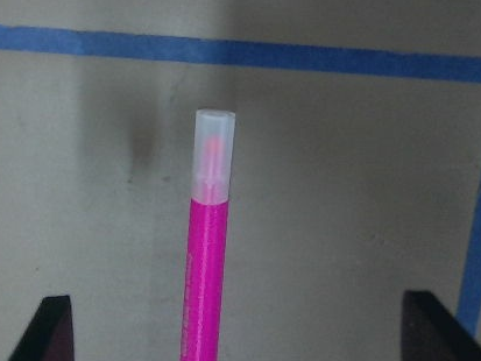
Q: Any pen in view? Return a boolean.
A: True
